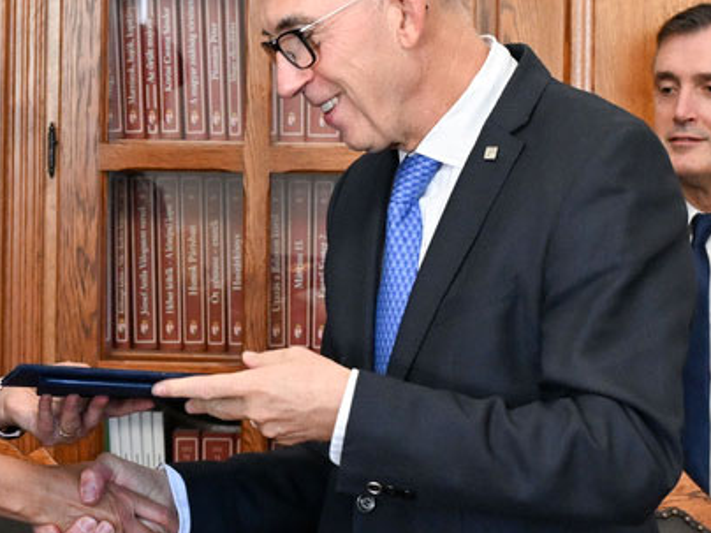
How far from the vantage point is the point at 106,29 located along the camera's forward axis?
3.49m

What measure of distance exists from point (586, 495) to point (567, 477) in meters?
0.03

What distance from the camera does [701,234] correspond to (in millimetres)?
3295

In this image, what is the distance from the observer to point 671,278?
1888 millimetres

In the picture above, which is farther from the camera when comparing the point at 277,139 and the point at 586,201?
the point at 277,139

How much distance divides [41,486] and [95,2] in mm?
1497

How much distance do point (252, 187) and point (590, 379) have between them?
5.78ft

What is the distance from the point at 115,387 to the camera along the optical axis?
6.19 feet

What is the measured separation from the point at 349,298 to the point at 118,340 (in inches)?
60.8

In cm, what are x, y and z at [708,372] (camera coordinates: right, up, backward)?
(58, -17, -319)

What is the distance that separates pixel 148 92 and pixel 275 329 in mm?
513

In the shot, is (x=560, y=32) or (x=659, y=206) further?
(x=560, y=32)

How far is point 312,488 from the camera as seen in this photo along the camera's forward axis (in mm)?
2237

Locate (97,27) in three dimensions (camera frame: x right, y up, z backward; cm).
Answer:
(-48, 45, -345)

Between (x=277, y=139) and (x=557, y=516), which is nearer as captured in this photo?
(x=557, y=516)

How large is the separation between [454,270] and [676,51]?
1.56m

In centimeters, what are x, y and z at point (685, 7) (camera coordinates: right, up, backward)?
(59, 47, -350)

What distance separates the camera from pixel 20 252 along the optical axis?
3.44 m

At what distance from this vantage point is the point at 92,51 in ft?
11.3

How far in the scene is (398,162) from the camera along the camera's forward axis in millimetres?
2082

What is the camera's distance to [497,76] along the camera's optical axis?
2.00 meters
